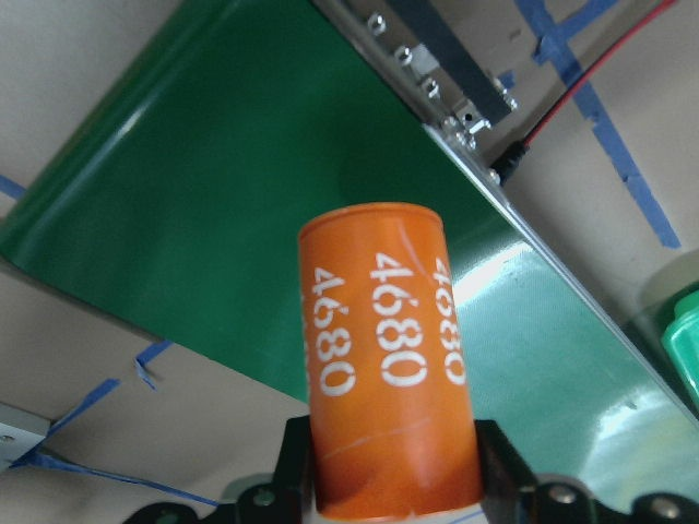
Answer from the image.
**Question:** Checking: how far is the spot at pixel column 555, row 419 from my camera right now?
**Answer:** The camera sees the spot at pixel column 555, row 419 at a depth of 32.0 cm.

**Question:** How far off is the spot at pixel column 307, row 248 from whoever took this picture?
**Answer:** The spot at pixel column 307, row 248 sits 14.9 cm from the camera.

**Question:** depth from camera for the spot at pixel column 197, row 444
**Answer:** The distance between the lens and the spot at pixel column 197, row 444 is 43.9 cm.

